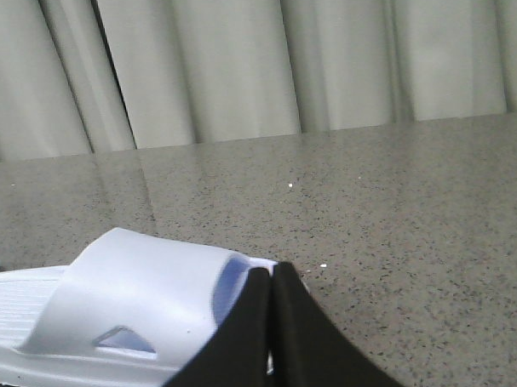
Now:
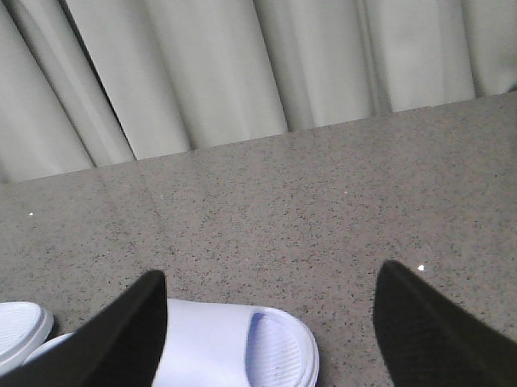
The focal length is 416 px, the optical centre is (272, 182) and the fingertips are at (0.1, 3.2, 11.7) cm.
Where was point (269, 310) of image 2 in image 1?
[254, 259]
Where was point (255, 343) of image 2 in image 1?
[229, 285]
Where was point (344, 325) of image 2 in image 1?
[348, 291]
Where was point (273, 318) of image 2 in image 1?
[258, 265]
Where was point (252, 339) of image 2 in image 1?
[226, 280]
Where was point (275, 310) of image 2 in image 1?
[261, 260]
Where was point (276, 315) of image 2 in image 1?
[261, 263]
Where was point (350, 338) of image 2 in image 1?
[354, 304]
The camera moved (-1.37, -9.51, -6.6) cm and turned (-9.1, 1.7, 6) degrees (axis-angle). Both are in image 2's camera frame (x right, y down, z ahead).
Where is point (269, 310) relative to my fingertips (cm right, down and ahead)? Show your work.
In image 1: (254, 259)
Lens distortion: small
Corrected for the turn = (254, 259) rotated by (9.1, -1.7, -6) degrees = (247, 194)
Parallax in y = 194 - 310 = -116 px
Pixels from centre = 194 - 182 = 12 px
Depth = (focal length * move down - pixels from centre * move ahead) / parallax = (416 * (-9.51) - 12 * (-6.6)) / (-116) = (-3956.16 - (-79.2)) / (-116) = -3876.96 / (-116) = 33.4 cm
Right of the camera = (x - centre x) * depth / focal length = (269 - 272) * 33.4 / 416 = -0.2 cm
Down from the camera = (y - centre y) * depth / focal length = (310 - 182) * 33.4 / 416 = 10.3 cm
Offset = (right, down, depth) - fingertips = (-0.2, 10.3, 33.4) - (0.1, 3.2, 11.7) = (-0.3, 7.1, 21.7) cm
Between the fingers? no
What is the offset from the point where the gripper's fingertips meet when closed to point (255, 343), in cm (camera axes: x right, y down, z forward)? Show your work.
In image 1: (229, 285)
Lens distortion: small
Corrected for the turn = (229, 285) rotated by (9.1, -1.7, -6) degrees = (225, 222)
Parallax in y = 222 - 343 = -121 px
Pixels from centre = 222 - 182 = 40 px
Depth = (focal length * move down - pixels from centre * move ahead) / parallax = (416 * (-9.51) - 40 * (-6.6)) / (-121) = (-3956.16 - (-264)) / (-121) = -3692.16 / (-121) = 30.5 cm
Right of the camera: about -1.3 cm
Down from the camera: about 11.7 cm
Offset = (right, down, depth) - fingertips = (-1.3, 11.7, 30.5) - (0.1, 3.2, 11.7) = (-1.4, 8.5, 18.8) cm
Between the fingers? no
